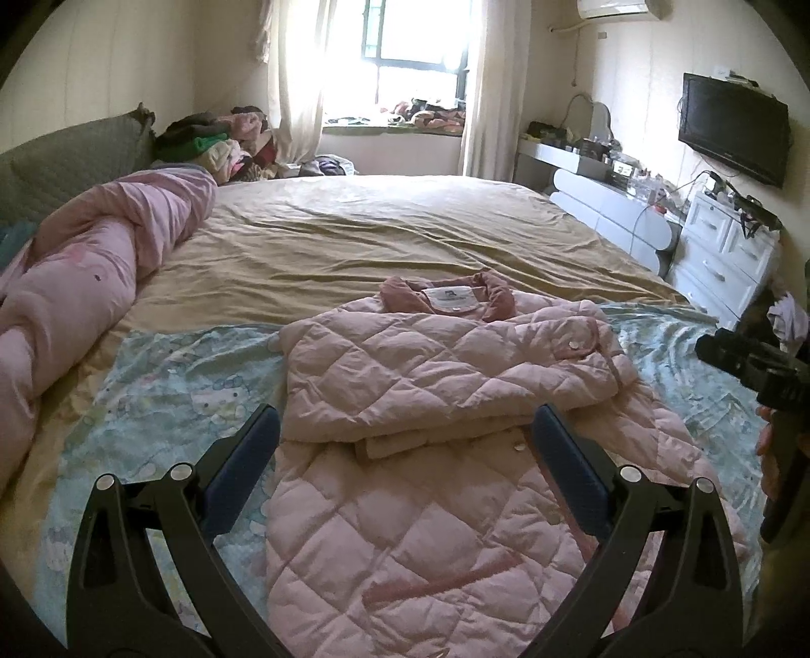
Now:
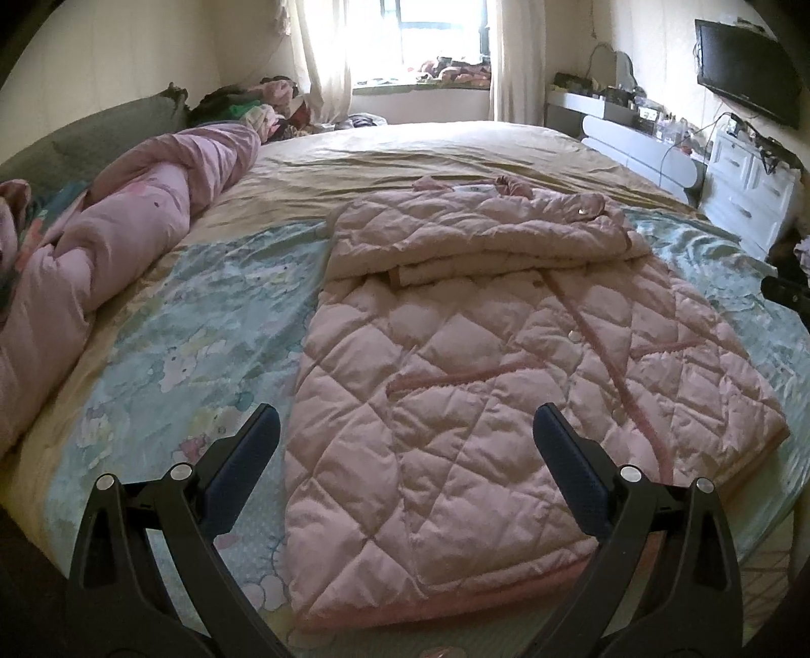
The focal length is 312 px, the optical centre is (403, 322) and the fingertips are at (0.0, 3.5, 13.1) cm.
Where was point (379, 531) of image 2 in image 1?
out of view
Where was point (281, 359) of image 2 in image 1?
[242, 530]
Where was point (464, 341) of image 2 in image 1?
[440, 545]
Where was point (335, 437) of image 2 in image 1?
[320, 647]
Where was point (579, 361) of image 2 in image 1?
[556, 550]
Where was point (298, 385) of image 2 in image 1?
[270, 581]
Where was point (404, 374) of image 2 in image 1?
[379, 583]
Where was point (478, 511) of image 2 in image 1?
out of view
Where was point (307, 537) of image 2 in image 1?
out of view
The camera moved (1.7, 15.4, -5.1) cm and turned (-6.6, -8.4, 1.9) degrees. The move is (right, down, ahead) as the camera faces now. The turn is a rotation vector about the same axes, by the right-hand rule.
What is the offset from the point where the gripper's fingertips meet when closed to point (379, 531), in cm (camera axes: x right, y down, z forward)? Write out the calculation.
Match in image 1: out of view, so can't triangulate
Estimated depth ≈ 16.8 cm
Right of the camera ≈ -1.6 cm
Down from the camera ≈ 13.4 cm
Offset = (right, down, depth) - fingertips = (-1.6, 13.4, 16.8) - (0.0, 3.5, 13.1) = (-1.6, 9.9, 3.7) cm
Between the fingers? no
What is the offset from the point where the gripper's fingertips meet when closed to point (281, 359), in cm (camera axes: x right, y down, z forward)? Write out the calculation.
Match in image 1: (242, 530)
Lens distortion: too large to triangulate
Estimated depth ≈ 33.7 cm
Right of the camera ≈ -14.0 cm
Down from the camera ≈ 4.2 cm
Offset = (right, down, depth) - fingertips = (-14.0, 4.2, 33.7) - (0.0, 3.5, 13.1) = (-14.0, 0.7, 20.6) cm
Between the fingers? no
